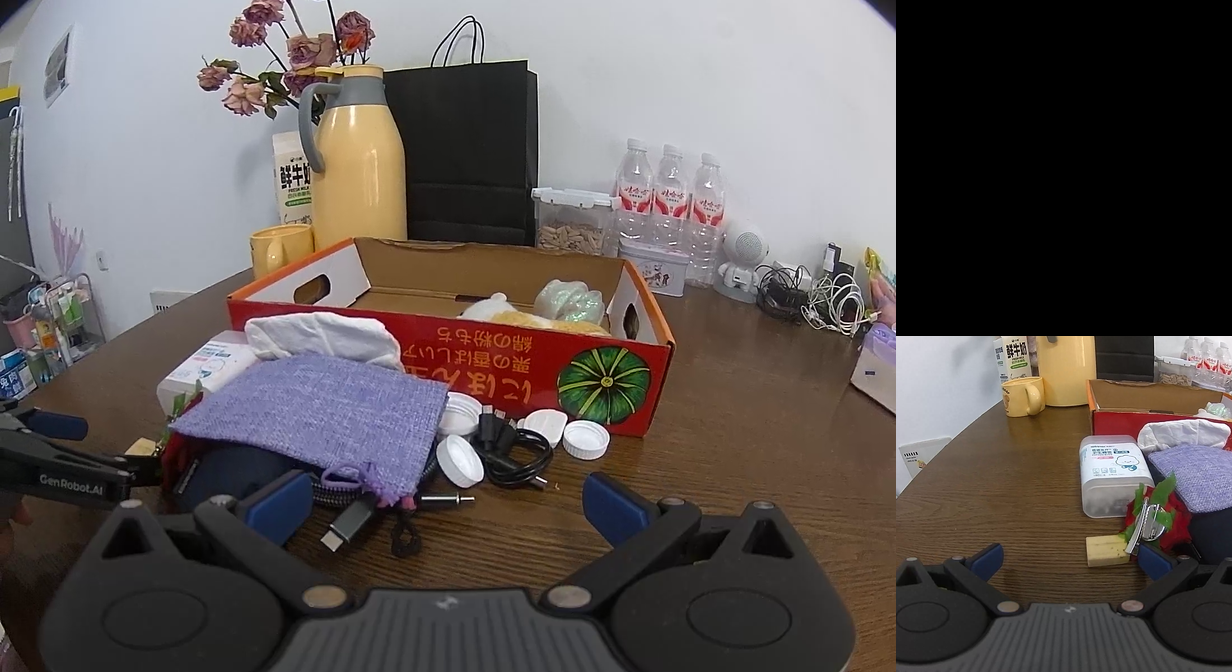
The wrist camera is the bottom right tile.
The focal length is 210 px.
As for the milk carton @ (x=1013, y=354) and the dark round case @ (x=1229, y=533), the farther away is the milk carton.
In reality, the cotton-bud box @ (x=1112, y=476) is 2.4in wide.
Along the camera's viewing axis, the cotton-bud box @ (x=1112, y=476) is 6.7in out.
